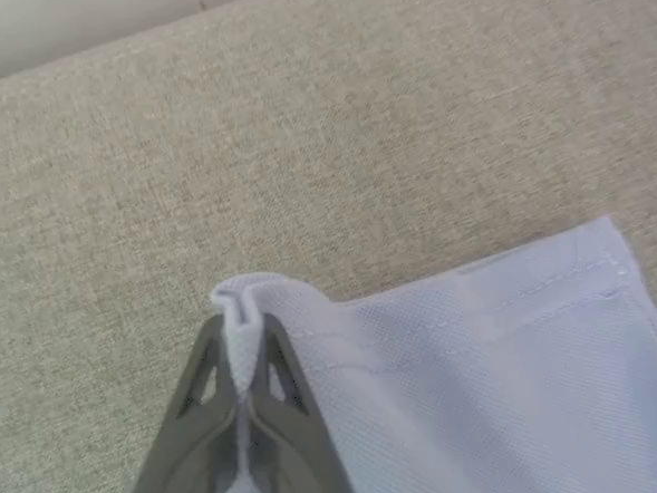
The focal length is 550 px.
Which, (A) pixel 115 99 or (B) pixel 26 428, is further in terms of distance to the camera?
(A) pixel 115 99

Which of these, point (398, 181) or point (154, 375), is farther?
point (398, 181)

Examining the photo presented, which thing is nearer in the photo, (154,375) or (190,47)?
(154,375)

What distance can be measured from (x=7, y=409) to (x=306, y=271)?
0.094 meters

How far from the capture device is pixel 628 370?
0.163 metres

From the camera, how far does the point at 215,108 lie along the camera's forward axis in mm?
180

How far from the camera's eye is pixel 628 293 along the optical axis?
170 millimetres

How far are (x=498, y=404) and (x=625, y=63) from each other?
5.01 inches

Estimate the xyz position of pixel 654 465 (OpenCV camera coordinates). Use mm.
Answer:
(87, 59, 157)

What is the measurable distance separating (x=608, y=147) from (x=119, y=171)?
15.7cm

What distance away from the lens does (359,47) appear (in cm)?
19.2

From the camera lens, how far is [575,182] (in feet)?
0.597

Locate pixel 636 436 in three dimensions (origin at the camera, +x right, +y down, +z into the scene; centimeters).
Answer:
(8.3, 5.2, 15.9)

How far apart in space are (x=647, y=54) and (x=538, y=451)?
0.141 meters

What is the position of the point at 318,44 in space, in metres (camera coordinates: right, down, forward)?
(-0.004, -0.070, 0.191)

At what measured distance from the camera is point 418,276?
16.7cm

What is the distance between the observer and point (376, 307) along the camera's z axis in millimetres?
156

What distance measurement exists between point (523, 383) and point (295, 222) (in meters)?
0.079

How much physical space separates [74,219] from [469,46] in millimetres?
144

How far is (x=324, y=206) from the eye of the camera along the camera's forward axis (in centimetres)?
17.2

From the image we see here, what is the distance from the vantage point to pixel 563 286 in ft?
0.543
